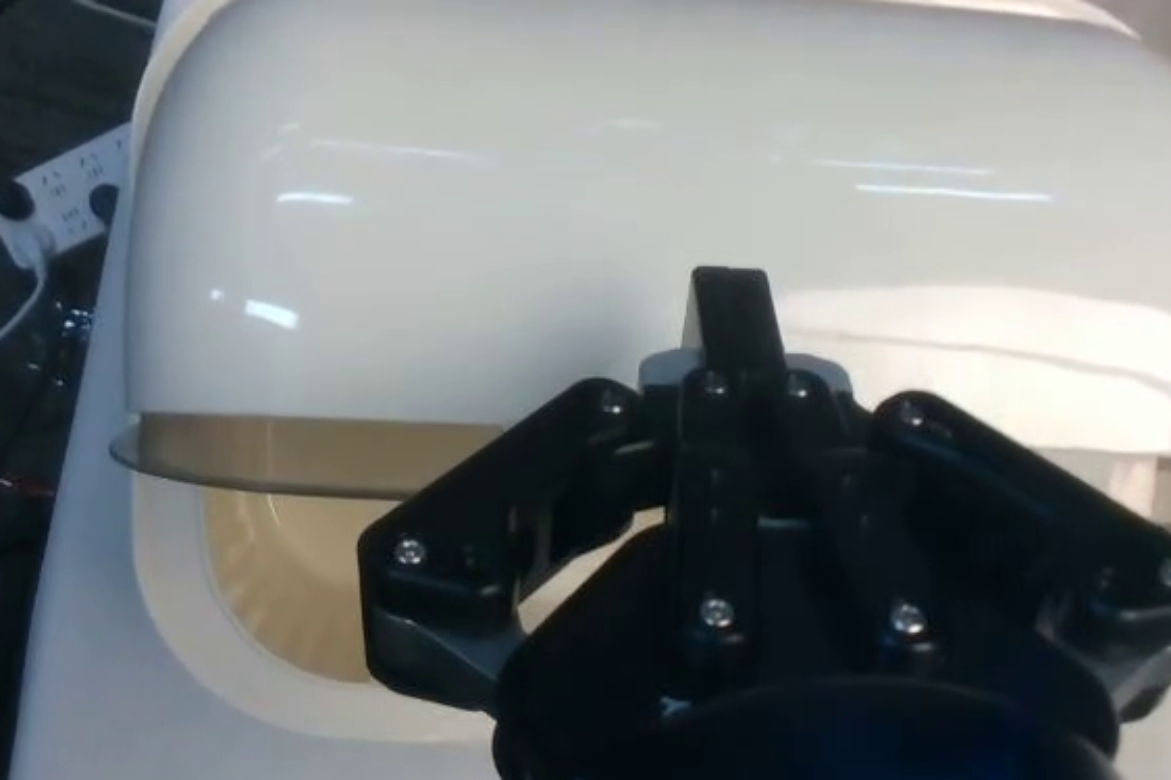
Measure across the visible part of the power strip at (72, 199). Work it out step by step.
Real size ≈ 8.6 cm
Edge pixels: (53, 161), (92, 239)
Apparent size = √((92 - 53)² + (239 - 161)²) = 87 px
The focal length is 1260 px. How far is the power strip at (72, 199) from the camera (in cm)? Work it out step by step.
Distance = focal length · real size / apparent size = 1260 · 8.6 / 87 = 124.6 cm
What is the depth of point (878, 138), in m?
0.313
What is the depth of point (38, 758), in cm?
58.2
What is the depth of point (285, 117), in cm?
30.9
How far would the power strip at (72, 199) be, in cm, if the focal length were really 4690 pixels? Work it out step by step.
Distance = focal length · real size / apparent size = 4690 · 8.6 / 87 = 463.6 cm
